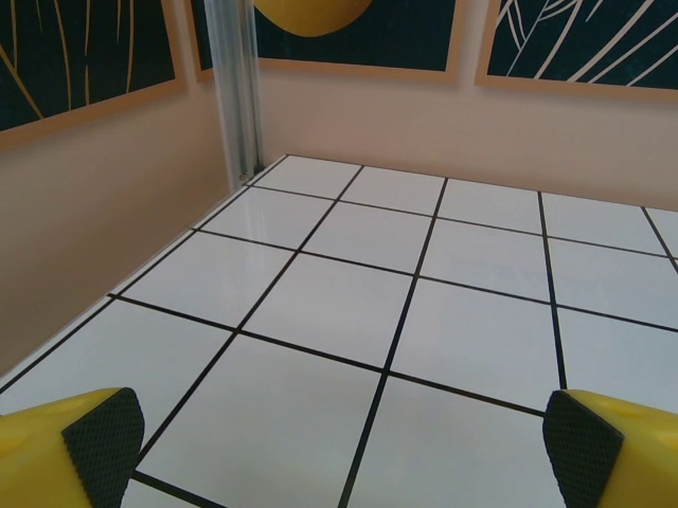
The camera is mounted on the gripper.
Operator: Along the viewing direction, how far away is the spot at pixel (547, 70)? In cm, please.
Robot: 40
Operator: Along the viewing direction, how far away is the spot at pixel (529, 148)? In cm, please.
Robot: 45
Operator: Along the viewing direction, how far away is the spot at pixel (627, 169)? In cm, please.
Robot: 43
